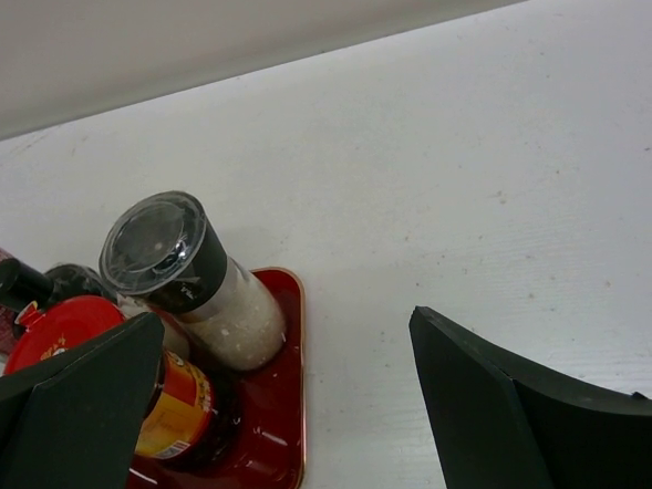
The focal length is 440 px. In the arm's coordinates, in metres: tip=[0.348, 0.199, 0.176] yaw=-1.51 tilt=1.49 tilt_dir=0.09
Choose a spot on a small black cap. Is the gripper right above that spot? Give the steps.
Small black cap: pixel (13, 285)
Spot straight below the gripper: (372, 429)
Error right in the image ≈ -0.150 m
Error up in the image ≈ 0.048 m
Image right, in the arm's axes = (cos(yaw), sin(yaw)) = (cos(-1.51), sin(-1.51)) = (0.061, -0.998)
Image up, in the arm's axes = (-sin(yaw), cos(yaw)) = (0.998, 0.061)
Move = error right × image right + error up × image up = -0.150 × (0.061, -0.998) + 0.048 × (0.998, 0.061) = (0.039, 0.153) m
Target = tip + move = (0.348, 0.199) + (0.039, 0.153) = (0.387, 0.352) m
Distance to move = √(0.039² + 0.153²) = 0.158 m
Lined up (within 0.02 m)? 0.158 ≥ 0.02, so no
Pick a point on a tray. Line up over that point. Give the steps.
Tray: pixel (257, 479)
Spot straight below the gripper: (372, 429)
Error right in the image ≈ -0.074 m
Error up in the image ≈ -0.025 m
Image right, in the arm's axes = (cos(yaw), sin(yaw)) = (cos(-1.51), sin(-1.51)) = (0.061, -0.998)
Image up, in the arm's axes = (-sin(yaw), cos(yaw)) = (0.998, 0.061)
Move = error right × image right + error up × image up = -0.074 × (0.061, -0.998) + (-0.025) × (0.998, 0.061) = (-0.029, 0.072) m
Target = tip + move = (0.348, 0.199) + (-0.029, 0.072) = (0.319, 0.271) m
Distance to move = √((-0.029)² + 0.072²) = 0.078 m
Lined up before moving (within 0.02 m)? 0.078 ≥ 0.02, so no
